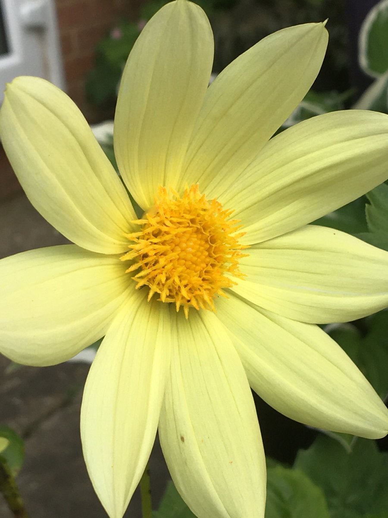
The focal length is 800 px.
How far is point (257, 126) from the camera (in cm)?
15.1
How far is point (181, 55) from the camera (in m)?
0.139
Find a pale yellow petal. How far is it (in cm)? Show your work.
Position in the image: (251, 104)
Opposite edges: (183, 186), (317, 23)
Size in pixels = √((317 − 183)² + (186 − 23)²) = 211 px
Real size ≈ 3.9 cm
Distance = focal length × real size ÷ size in pixels = 800 × 3.9 ÷ 211 = 14.8 cm
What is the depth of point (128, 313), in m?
0.147
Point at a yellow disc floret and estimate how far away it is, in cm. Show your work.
Position in the image: (186, 249)
Opposite edges: (184, 191), (186, 317)
Size in pixels = √((186 − 184)² + (317 − 191)²) = 126 px
Real size ≈ 2.5 cm
Distance = focal length × real size ÷ size in pixels = 800 × 2.5 ÷ 126 = 15.9 cm
